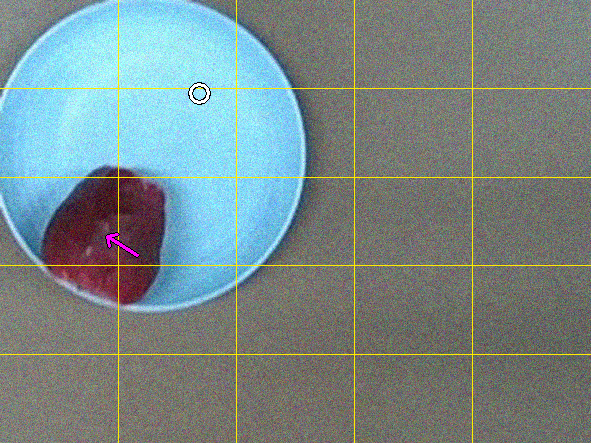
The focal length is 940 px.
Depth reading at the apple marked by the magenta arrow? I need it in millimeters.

Estimated at 561 millimetres.

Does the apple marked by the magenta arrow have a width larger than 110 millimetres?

no

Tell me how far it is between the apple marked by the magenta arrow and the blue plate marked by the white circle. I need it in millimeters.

I get 117 millimetres.

